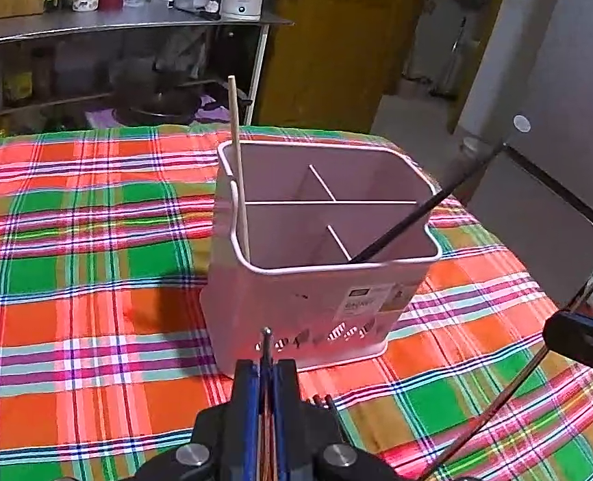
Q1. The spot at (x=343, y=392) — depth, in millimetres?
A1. 308 millimetres.

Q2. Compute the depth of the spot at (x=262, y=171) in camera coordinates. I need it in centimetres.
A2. 29.7 centimetres.

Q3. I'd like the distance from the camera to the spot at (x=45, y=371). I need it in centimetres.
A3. 25.1 centimetres.

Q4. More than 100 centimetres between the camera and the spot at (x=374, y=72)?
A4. Yes.

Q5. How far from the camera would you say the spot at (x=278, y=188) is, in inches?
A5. 12.2 inches.

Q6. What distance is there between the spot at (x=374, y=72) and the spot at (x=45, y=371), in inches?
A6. 84.5 inches.

